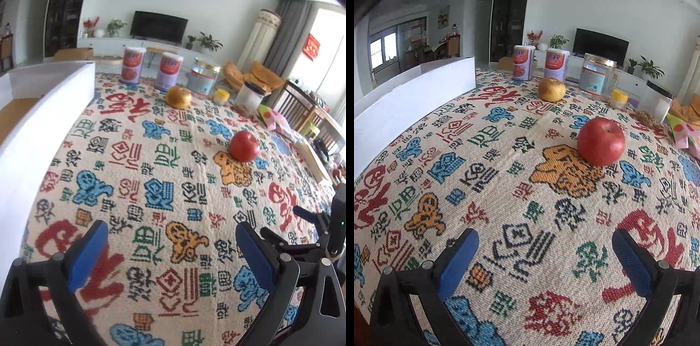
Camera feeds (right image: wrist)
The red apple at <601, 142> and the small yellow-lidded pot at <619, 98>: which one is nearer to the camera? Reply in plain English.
Of the red apple at <601, 142> and the small yellow-lidded pot at <619, 98>, the one in front from the camera's view is the red apple.
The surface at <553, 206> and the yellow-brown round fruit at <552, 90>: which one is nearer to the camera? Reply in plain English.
Of the surface at <553, 206> and the yellow-brown round fruit at <552, 90>, the one in front from the camera's view is the surface at <553, 206>.
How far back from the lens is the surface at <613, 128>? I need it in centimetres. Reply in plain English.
The surface at <613, 128> is at a depth of 18.6 centimetres.
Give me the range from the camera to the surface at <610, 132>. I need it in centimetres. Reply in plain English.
The camera is separated from the surface at <610, 132> by 17.9 centimetres.
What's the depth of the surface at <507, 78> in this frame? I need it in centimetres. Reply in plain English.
From where the picture was taken, the surface at <507, 78> is about 47.7 centimetres away.
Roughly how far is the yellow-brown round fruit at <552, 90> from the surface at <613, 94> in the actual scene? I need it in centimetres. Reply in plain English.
A straight line from the yellow-brown round fruit at <552, 90> to the surface at <613, 94> would be 17.7 centimetres long.
